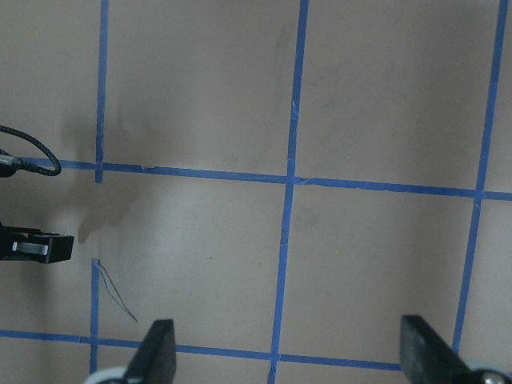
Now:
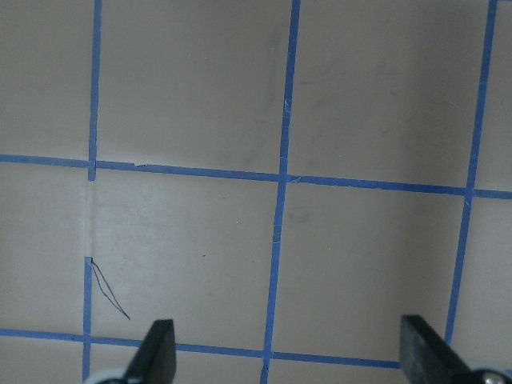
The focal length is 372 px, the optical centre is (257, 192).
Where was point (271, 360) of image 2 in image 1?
[279, 362]
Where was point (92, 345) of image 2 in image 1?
[99, 346]
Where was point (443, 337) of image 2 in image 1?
[450, 339]
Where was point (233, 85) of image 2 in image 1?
[240, 86]
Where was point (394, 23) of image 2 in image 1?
[403, 23]
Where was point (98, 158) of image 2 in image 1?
[104, 161]
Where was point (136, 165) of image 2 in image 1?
[143, 167]
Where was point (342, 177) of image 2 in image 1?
[350, 179]
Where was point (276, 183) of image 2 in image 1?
[283, 185]
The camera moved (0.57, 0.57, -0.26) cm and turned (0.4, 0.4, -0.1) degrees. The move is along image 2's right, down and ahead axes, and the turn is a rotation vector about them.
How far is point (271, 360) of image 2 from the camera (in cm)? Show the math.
Match in image 1: (279, 362)
Lens distortion: small
Corrected for the turn = (279, 362) rotated by (-0.4, -0.4, 0.1) degrees = (276, 365)
Disparity in x = 276 - 271 = 5 px, too small to triangulate
Depth ≈ 50.5 cm
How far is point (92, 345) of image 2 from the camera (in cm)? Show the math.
Match in image 1: (99, 346)
Lens distortion: small
Corrected for the turn = (99, 346) rotated by (-0.4, -0.4, 0.1) degrees = (95, 349)
Disparity in y = 349 - 345 = 4 px, too small to triangulate
Depth ≈ 50.9 cm
